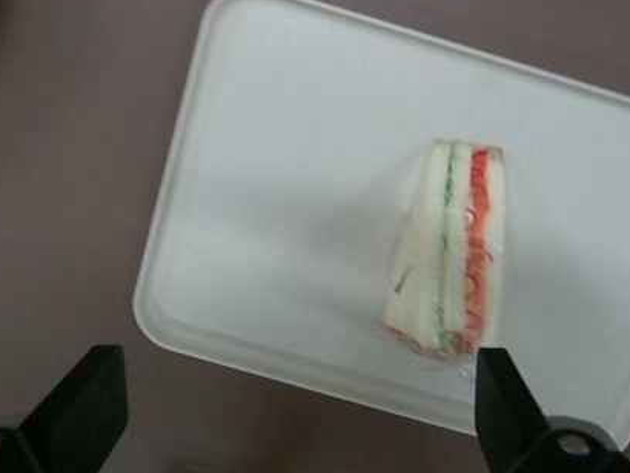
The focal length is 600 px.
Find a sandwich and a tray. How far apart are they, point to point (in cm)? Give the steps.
Sandwich: at (454, 251), depth ≈ 36.9 cm
Tray: at (286, 188), depth ≈ 41.7 cm
Offset in the image plane ≈ 11.5 cm
Depth offset = 41.7 − 36.9 = 4.8 cm
Straight-line distance = √(offset in the image plane² + depth offset²) = √(11.5² + 4.8²) = 12.5 cm
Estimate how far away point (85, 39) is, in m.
0.405
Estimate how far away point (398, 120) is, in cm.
40.8
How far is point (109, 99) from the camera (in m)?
0.411
